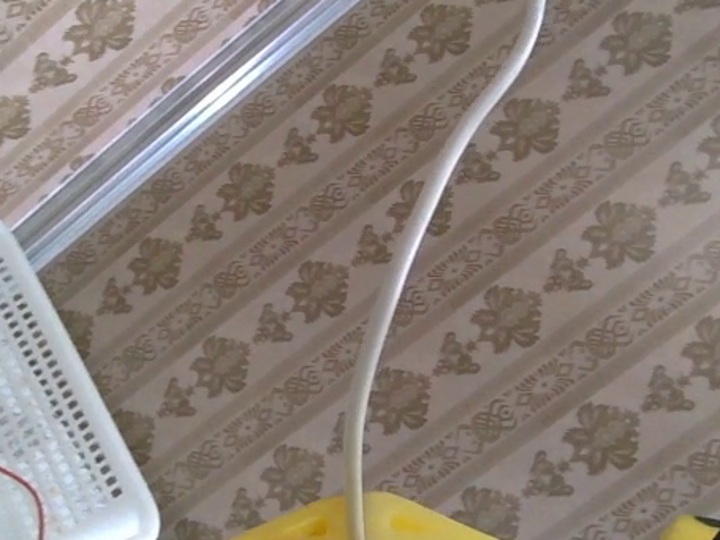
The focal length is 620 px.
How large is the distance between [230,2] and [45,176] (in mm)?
274

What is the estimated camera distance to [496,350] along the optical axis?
601 mm

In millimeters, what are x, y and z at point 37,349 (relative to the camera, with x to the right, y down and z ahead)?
(-277, 68, 518)

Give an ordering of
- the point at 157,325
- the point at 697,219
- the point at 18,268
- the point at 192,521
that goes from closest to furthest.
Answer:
the point at 18,268, the point at 697,219, the point at 192,521, the point at 157,325

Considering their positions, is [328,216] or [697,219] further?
[328,216]

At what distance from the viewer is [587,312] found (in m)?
0.59

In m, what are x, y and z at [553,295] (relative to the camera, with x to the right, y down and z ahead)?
(0.186, 0.025, 0.598)

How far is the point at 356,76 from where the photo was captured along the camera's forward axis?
68.1 cm

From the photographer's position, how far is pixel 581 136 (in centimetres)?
61.8

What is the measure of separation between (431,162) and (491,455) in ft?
0.98

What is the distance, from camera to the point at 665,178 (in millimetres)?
595

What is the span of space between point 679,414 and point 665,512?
0.292 feet

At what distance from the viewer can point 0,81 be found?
54.2 centimetres

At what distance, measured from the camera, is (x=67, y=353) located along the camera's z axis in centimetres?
51.4

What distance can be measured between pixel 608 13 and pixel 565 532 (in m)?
0.51

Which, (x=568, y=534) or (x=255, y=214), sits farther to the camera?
(x=255, y=214)

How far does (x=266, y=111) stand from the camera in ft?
2.29
